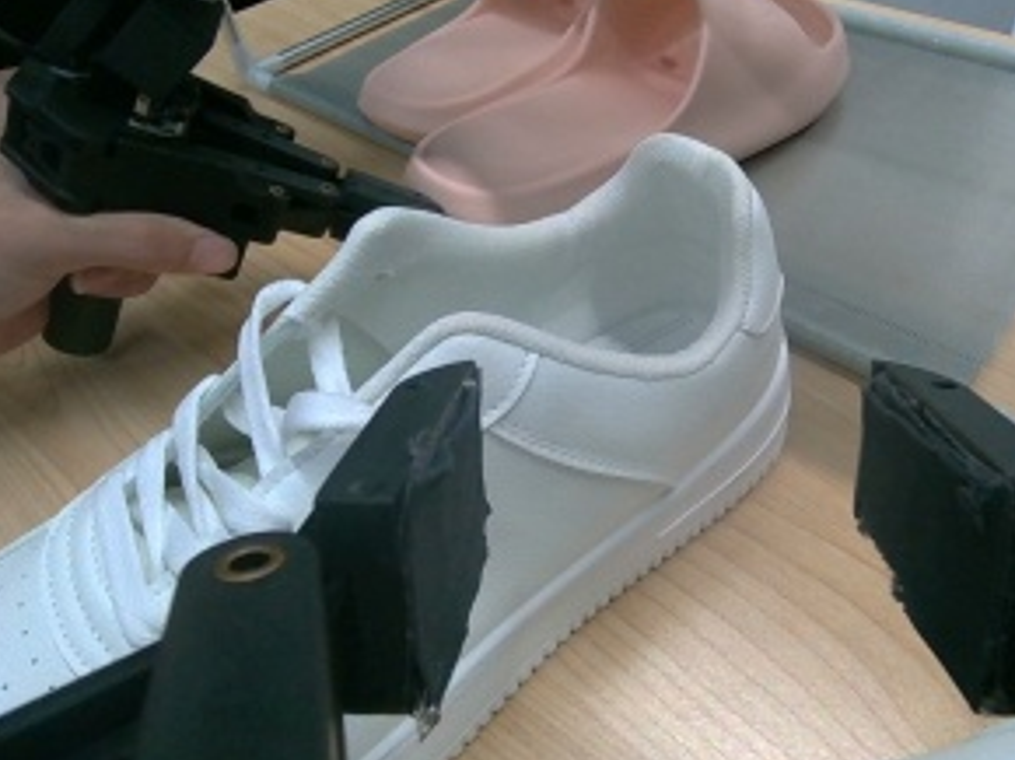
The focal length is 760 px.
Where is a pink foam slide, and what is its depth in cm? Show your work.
Pixel: (708, 61)
Endpoints: (439, 126), (832, 11)
Size in pixels = √((832 − 439)² + (126 − 11)²) = 409 px
Real size ≈ 19.8 cm
Depth = focal length × real size ÷ size in pixels = 760 × 19.8 ÷ 409 = 36.8 cm
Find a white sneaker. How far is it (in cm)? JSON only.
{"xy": [607, 306], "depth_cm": 25.7}
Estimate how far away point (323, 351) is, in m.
0.185
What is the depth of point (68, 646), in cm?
16.0
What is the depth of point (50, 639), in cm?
16.2
